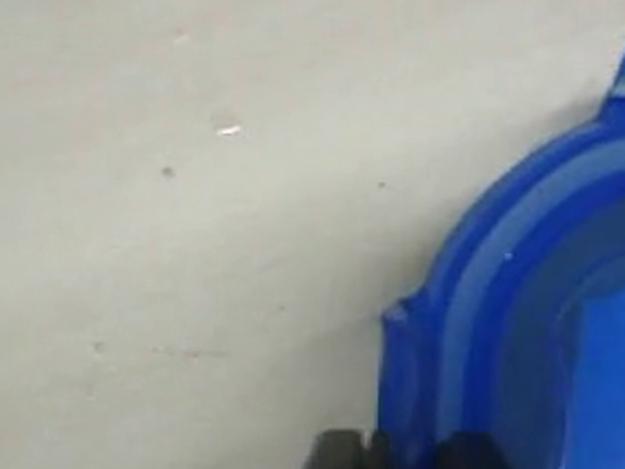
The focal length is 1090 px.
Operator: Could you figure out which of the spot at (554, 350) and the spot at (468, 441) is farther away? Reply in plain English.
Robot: Of the pair the spot at (554, 350) and the spot at (468, 441), the one farther out is the spot at (554, 350).
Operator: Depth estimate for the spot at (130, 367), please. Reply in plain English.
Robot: From where the picture was taken, the spot at (130, 367) is about 6.5 in away.
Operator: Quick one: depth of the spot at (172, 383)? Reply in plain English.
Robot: By my estimate, the spot at (172, 383) is 6.5 in from the camera.
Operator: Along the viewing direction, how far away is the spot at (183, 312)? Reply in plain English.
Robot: The distance from the camera to the spot at (183, 312) is 6.5 in.
